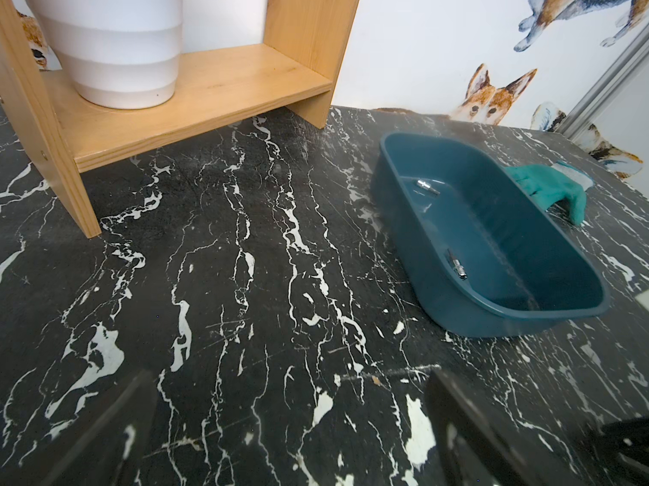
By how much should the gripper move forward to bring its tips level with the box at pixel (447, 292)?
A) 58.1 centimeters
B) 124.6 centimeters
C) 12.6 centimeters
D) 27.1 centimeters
C
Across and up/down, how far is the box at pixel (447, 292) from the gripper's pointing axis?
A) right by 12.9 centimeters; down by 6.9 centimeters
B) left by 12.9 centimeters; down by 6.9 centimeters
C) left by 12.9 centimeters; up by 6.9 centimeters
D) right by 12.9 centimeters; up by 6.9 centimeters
A
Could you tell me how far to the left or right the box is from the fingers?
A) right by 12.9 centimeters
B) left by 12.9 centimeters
A
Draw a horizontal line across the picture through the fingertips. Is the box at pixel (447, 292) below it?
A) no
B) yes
A
